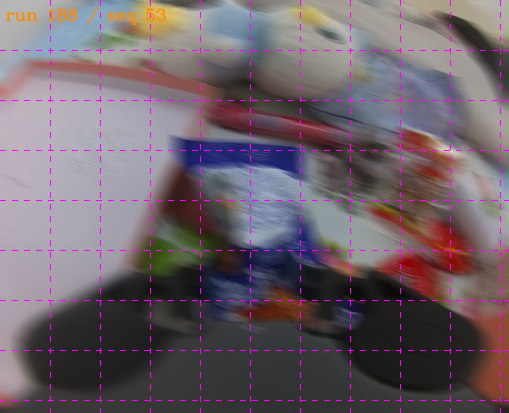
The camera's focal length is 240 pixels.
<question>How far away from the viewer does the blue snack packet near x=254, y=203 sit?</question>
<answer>roughly 0.142 metres</answer>
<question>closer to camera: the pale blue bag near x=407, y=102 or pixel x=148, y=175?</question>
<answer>pixel x=148, y=175</answer>
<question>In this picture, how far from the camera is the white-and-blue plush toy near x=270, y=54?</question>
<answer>roughly 0.197 metres</answer>
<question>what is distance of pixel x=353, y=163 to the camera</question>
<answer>roughly 0.243 metres</answer>
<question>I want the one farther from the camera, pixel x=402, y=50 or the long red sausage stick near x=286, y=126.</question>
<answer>pixel x=402, y=50</answer>
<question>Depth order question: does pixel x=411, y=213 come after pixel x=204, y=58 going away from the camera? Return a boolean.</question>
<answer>true</answer>
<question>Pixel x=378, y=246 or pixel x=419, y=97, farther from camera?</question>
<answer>pixel x=419, y=97</answer>
